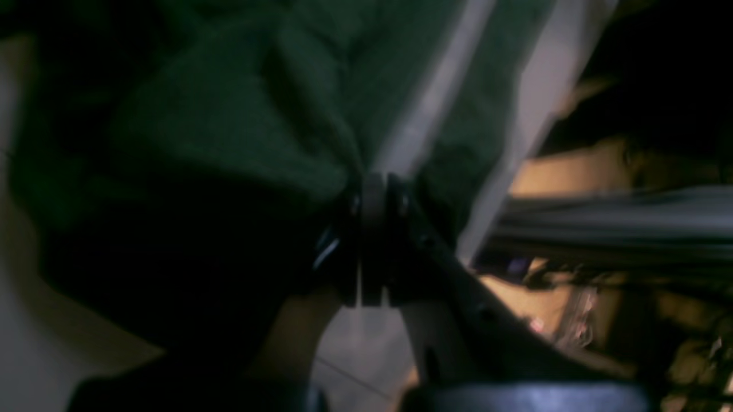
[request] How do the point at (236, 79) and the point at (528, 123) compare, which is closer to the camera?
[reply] point at (236, 79)
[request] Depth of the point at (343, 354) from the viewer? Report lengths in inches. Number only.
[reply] 7.9
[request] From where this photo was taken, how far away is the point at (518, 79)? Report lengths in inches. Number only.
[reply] 10.7
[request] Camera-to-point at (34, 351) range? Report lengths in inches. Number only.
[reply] 5.0
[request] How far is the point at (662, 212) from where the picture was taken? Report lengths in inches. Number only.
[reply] 10.1
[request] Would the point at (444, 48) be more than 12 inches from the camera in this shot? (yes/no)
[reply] No.
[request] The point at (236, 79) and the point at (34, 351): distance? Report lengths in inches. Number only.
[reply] 5.7
